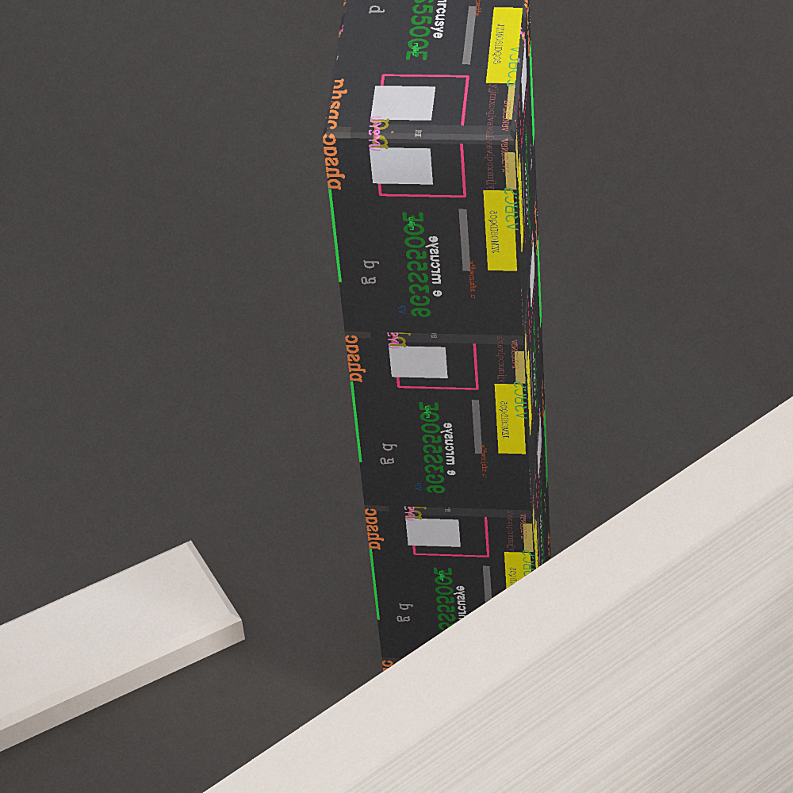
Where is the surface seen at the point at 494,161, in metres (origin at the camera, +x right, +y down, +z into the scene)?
(0.019, -0.047, 0.570)

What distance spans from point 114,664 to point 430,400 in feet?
0.444

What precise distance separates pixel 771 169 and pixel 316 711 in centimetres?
22.7

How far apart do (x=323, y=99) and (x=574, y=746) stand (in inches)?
16.63

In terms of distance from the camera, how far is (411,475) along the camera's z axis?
644 mm

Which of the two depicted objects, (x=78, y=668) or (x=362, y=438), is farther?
(x=78, y=668)

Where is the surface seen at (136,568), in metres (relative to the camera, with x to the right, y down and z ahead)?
(-0.066, 0.044, 0.734)

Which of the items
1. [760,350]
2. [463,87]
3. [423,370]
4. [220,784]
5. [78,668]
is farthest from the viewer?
[760,350]

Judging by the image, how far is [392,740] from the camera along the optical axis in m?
0.437

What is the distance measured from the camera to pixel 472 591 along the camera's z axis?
674 mm

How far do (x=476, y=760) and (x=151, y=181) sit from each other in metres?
0.419

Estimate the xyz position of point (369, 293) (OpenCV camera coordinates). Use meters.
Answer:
(-0.006, -0.022, 0.601)

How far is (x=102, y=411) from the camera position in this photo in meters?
0.787

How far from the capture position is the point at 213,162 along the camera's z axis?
2.790 ft

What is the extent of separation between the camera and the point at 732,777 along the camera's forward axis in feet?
1.704

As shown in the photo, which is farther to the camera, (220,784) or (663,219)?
(663,219)

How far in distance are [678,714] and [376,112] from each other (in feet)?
0.482

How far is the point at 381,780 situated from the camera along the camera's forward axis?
0.439 metres

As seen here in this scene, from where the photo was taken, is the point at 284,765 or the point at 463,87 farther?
the point at 463,87

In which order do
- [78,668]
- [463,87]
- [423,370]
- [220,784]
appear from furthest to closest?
[78,668] → [423,370] → [463,87] → [220,784]

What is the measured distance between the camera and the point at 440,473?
2.110 feet

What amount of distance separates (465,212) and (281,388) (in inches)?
8.48

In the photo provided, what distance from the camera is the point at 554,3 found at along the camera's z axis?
888 millimetres
